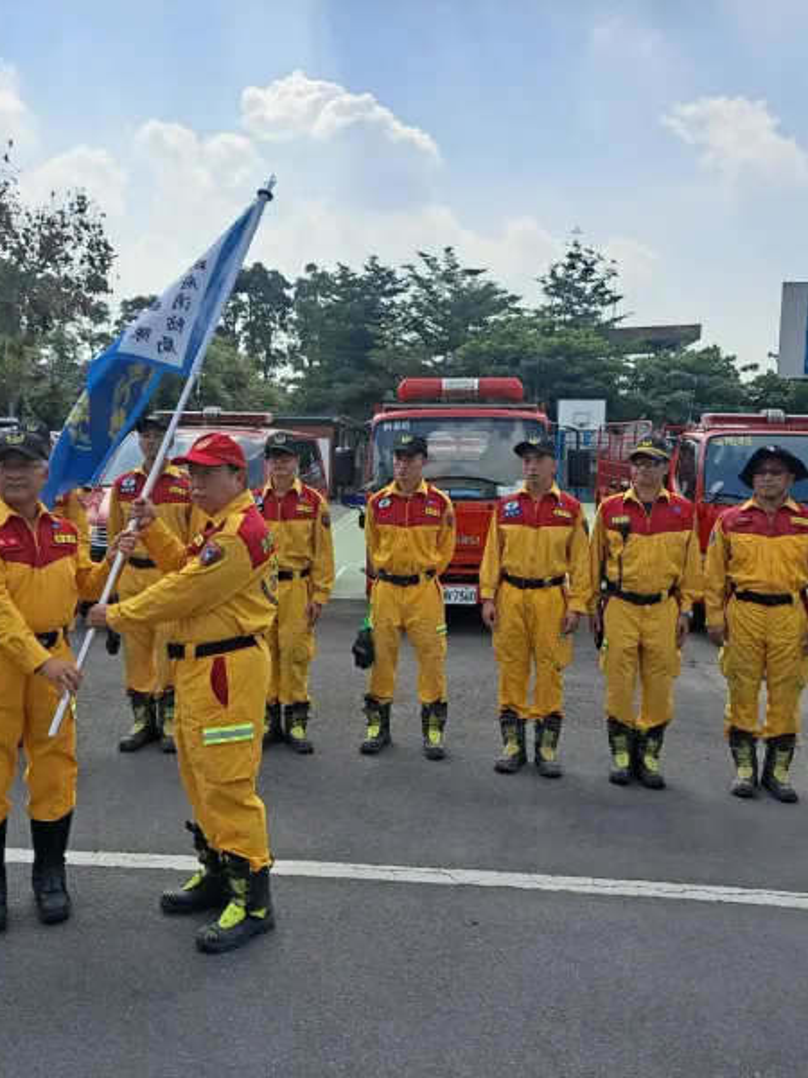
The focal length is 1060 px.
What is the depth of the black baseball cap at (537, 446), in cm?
607.8
